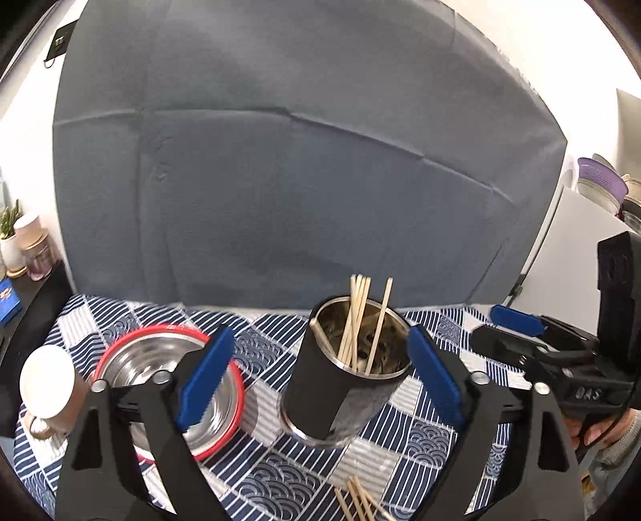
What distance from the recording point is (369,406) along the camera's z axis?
0.599 ft

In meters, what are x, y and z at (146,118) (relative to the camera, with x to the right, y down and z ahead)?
(-0.214, -0.177, 0.211)

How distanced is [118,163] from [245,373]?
13.34 inches

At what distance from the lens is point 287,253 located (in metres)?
0.369

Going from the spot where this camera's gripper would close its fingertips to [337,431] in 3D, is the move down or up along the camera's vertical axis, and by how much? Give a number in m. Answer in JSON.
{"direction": "down", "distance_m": 0.138}

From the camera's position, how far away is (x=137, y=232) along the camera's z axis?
0.286m

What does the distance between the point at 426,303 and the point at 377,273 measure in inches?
7.59

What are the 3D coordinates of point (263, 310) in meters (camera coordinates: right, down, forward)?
(-0.098, 0.086, 0.418)

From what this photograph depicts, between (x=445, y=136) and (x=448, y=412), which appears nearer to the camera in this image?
(x=448, y=412)

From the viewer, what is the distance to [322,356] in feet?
0.587

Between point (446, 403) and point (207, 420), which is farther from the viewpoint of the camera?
point (207, 420)

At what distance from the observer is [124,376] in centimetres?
19.8

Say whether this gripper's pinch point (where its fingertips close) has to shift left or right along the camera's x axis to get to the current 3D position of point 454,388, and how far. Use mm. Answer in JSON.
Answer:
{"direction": "right", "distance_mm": 49}

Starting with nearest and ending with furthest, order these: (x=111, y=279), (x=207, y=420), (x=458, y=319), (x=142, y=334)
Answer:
(x=207, y=420)
(x=142, y=334)
(x=111, y=279)
(x=458, y=319)

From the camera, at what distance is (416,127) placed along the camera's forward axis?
0.307 m

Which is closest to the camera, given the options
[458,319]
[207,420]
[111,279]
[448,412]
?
[448,412]

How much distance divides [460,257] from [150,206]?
587 mm

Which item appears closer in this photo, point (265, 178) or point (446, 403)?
point (446, 403)

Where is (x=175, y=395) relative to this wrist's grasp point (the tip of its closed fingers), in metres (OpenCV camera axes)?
(-0.048, 0.010, -0.067)

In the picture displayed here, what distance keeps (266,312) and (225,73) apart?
1.223ft

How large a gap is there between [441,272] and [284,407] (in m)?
0.414

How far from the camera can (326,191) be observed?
1.085 ft

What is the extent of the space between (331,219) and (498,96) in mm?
419

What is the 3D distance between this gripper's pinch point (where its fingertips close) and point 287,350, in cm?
25.8

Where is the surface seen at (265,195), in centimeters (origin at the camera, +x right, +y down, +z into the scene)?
(-7.1, -8.6, 31.2)

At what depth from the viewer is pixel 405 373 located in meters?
0.179

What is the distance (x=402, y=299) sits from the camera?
19.82 inches
